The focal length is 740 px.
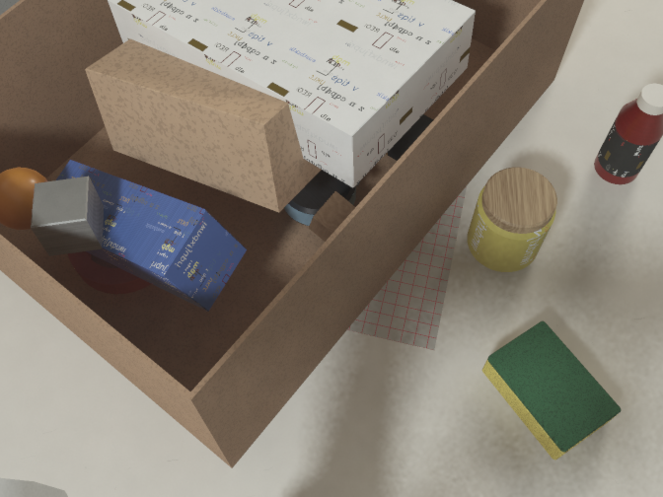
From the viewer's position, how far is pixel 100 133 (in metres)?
0.889

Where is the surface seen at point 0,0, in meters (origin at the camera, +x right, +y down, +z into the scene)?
(-0.917, -0.688, 2.008)

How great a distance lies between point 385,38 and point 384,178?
0.489 feet

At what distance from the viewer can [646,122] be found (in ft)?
2.502

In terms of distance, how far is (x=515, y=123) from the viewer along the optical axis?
87.8 cm

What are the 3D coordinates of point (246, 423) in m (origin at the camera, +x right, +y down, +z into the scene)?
(-0.076, 0.156, 0.653)

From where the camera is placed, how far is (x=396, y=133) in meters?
0.674

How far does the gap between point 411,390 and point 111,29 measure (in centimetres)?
51.0

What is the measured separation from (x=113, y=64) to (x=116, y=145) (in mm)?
91

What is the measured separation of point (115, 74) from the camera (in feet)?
2.265

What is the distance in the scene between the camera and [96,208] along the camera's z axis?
658mm

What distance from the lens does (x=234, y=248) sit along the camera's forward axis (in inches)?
26.39

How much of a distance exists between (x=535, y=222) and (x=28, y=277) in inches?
18.56

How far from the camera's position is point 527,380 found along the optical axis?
700 millimetres

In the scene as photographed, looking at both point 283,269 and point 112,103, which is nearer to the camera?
point 112,103

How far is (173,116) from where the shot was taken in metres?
0.673

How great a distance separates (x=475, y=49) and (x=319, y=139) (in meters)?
0.393

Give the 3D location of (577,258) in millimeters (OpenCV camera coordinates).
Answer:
(264, 11, 804)

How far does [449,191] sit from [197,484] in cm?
39.4
